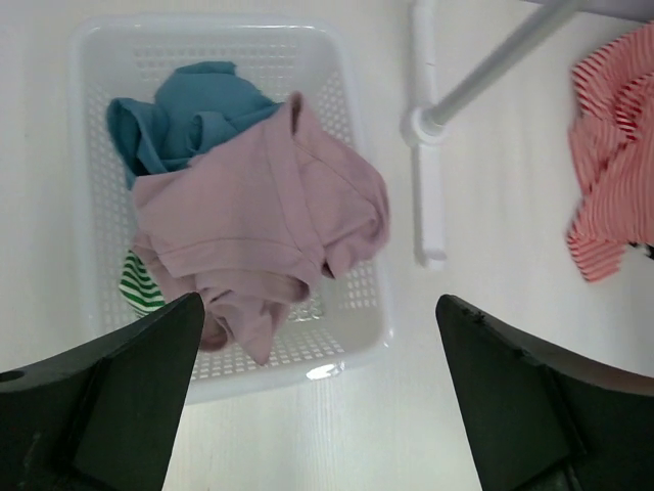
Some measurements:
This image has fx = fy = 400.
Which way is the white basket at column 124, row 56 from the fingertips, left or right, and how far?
19.9 centimetres to the left
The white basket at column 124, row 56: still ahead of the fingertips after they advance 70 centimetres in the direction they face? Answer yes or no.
no
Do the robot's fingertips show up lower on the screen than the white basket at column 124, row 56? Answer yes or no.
yes
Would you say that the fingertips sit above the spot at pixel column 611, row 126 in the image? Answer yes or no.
no
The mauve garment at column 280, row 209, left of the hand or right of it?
left
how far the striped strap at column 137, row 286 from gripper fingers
27.1 centimetres
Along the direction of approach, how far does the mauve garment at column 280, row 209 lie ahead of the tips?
16.1 centimetres
